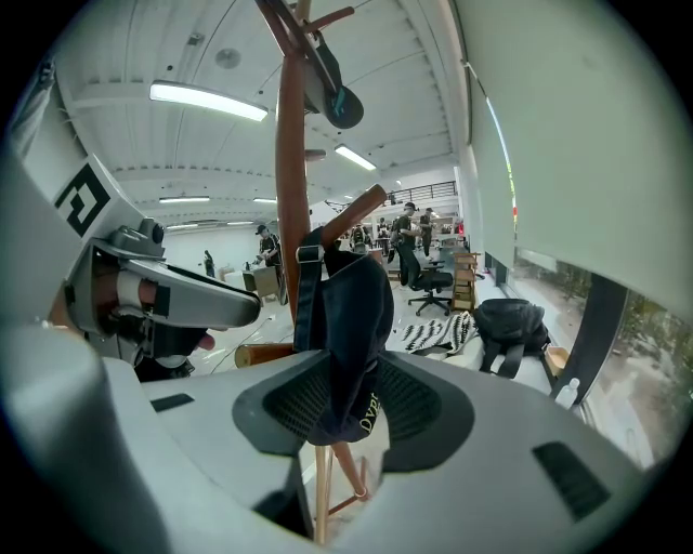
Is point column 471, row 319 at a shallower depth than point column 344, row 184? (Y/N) Y.
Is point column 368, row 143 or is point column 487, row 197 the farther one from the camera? point column 368, row 143
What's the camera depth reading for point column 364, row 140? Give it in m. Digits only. 2.39
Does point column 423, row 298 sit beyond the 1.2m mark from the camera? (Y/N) Y.
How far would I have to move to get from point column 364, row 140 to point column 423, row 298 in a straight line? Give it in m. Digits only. 2.80
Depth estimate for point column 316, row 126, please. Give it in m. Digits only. 1.91
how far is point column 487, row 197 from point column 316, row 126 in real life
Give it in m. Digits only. 2.54
